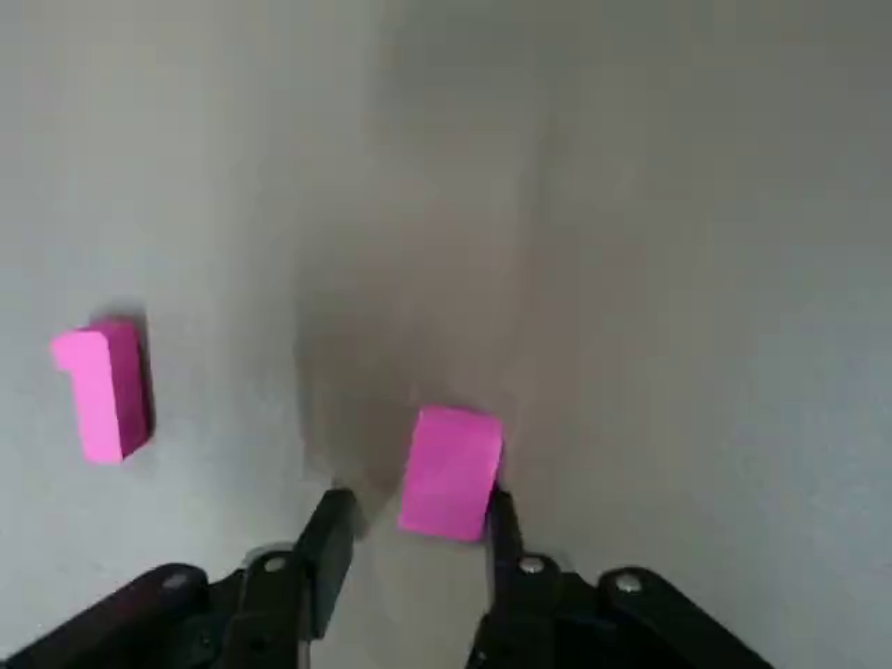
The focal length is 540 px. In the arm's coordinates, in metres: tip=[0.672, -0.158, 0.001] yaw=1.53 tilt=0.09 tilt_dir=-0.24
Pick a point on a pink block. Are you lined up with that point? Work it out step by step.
Pink block: at (449, 473)
Going straight down, the gripper lands at: (419, 517)
Gap right in the image ~ 0.009 m
Gap up in the image ~ 0.018 m
Image right, in the arm's axes = (cos(yaw), sin(yaw)) = (cos(1.53), sin(1.53)) = (0.041, 0.999)
Image up, in the arm's axes = (-sin(yaw), cos(yaw)) = (-0.999, 0.041)
Move = gap right * image right + gap up * image up = 0.009 * (0.041, 0.999) + 0.018 * (-0.999, 0.041) = (-0.018, 0.010) m
New position = tip + move = (0.672, -0.158) + (-0.018, 0.010) = (0.654, -0.148) m
Distance to move = sqrt((-0.018)**2 + 0.010**2) = 0.021 m
Lined up (within 0.02 m)? 0.021 >= 0.02, so no
